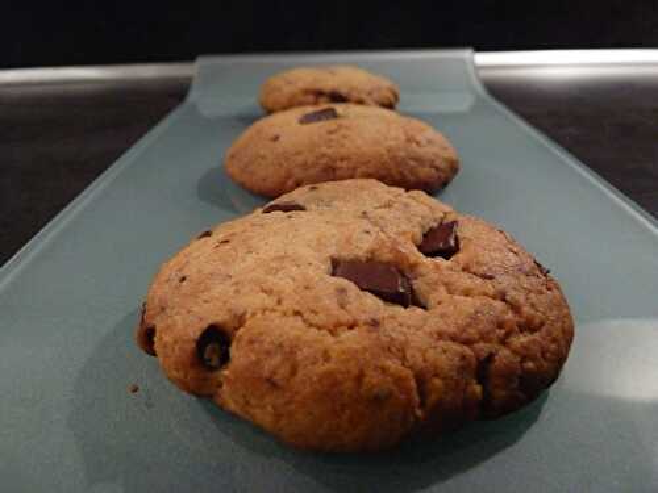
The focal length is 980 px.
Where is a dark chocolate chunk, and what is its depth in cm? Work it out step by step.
Pixel: (375, 279)
Opposite edges: (332, 260), (411, 293)
Size in the image = √((411 - 332)² + (293 - 260)²) = 86 px
Physical size ≈ 1.7 cm
Distance from the camera = focal length × physical size / size in the image = 980 × 1.7 / 86 = 19.4 cm
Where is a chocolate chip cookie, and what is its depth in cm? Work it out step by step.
Pixel: (358, 318)
Opposite edges: (145, 310), (571, 322)
Size in the image = √((571 - 145)² + (322 - 310)²) = 426 px
Physical size ≈ 8.3 cm
Distance from the camera = focal length × physical size / size in the image = 980 × 8.3 / 426 = 19.1 cm
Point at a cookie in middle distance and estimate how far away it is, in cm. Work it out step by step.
Pixel: (338, 149)
Opposite edges: (228, 151), (454, 151)
Size in the image = 454 - 228 = 226 px
Physical size ≈ 6.5 cm
Distance from the camera = focal length × physical size / size in the image = 980 × 6.5 / 226 = 28.2 cm
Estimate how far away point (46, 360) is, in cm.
21.1
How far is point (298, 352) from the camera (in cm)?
18.3
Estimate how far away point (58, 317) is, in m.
0.23
